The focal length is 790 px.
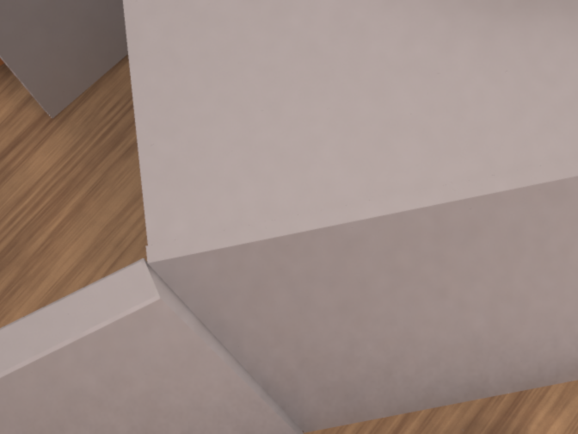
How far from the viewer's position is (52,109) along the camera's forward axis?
746 millimetres

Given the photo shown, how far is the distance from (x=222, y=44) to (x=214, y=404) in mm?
178

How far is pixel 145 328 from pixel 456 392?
366 millimetres

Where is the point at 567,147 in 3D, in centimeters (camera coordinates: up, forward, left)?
(2.0, 23.1, -8.2)

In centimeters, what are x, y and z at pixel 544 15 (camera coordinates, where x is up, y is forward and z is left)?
(6.4, 24.9, -8.1)

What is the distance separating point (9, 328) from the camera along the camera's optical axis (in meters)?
0.233

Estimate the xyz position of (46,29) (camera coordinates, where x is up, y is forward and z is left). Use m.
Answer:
(0.158, 0.674, 0.204)

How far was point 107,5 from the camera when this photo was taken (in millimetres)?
707

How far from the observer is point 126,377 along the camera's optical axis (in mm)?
278

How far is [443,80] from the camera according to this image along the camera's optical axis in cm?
24.5

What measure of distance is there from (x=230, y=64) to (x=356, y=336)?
154mm

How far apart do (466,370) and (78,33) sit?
1.466 feet

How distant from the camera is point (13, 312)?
0.690m

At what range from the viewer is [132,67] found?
261mm

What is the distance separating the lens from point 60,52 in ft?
2.310

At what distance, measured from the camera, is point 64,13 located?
67.6cm
